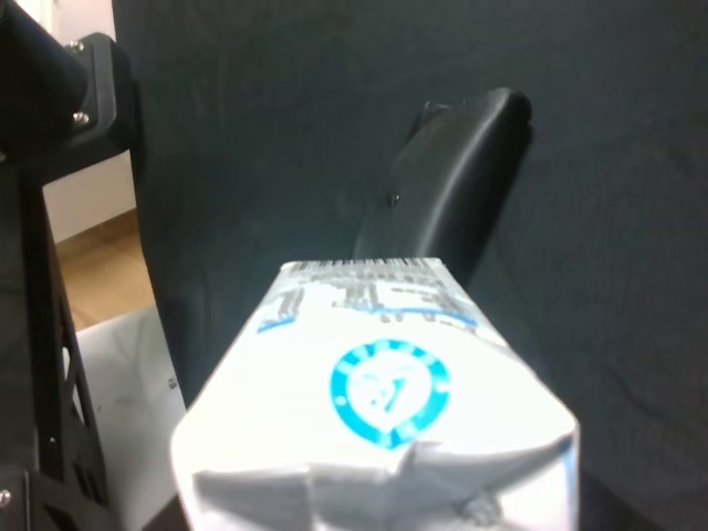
### Looking at this photo, what's the depth of pixel (102, 111) in centimeters? Leave out the unit.
49.0

### Looking at this photo, what's the depth of pixel (658, 58) in centimeters? Leave out the unit.
40.5

### Looking at this photo, what's the depth of pixel (448, 262) in centimeters? Leave out the unit.
37.6

### Looking at this photo, what's the depth of pixel (148, 195) in centimeters? Leave out the unit.
49.7

### Looking at this photo, what's the depth of pixel (625, 37) in centimeters? Leave out the unit.
41.7

### Looking at this photo, what's the depth of pixel (211, 332) in centimeters? Leave out the unit.
44.0

